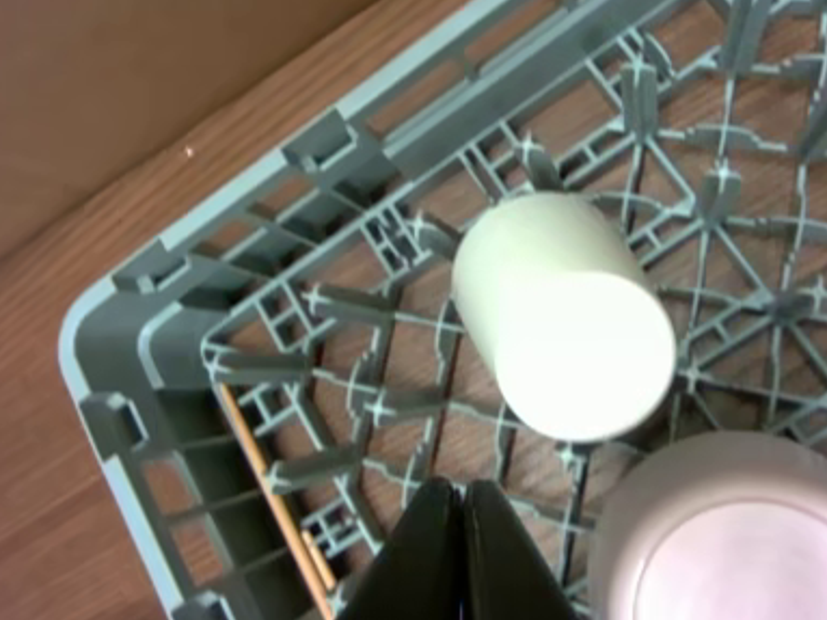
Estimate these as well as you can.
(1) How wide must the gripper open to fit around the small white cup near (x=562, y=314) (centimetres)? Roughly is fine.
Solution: 6
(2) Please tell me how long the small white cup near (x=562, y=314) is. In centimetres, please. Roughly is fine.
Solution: 9
